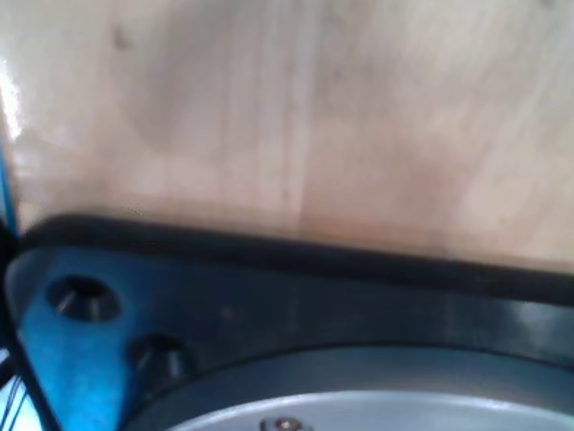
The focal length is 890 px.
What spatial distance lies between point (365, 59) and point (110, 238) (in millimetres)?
48

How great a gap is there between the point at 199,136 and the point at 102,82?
1.5cm

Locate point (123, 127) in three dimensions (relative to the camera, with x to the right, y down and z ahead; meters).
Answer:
(-0.022, -0.012, 0.121)

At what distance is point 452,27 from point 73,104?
5.0cm

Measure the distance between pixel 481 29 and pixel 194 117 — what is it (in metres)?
0.038

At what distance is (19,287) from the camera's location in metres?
0.141

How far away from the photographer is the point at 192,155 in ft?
0.405

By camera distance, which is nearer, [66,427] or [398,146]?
[398,146]

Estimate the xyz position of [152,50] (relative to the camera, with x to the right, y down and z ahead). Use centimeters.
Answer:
(-1.7, -2.1, 11.2)

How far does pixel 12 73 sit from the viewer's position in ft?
0.383

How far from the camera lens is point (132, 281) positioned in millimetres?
135

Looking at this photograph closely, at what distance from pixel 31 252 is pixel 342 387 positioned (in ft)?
0.169

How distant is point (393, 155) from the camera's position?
12.0 cm

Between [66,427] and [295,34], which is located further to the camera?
[66,427]

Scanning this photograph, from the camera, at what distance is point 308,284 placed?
5.16 inches

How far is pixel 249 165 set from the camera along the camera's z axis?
0.124 metres

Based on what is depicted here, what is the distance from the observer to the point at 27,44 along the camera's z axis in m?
0.113

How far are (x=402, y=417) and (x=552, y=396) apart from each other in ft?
0.072

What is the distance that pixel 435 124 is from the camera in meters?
0.116

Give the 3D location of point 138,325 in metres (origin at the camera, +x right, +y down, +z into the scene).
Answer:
(-0.024, 0.018, 0.143)
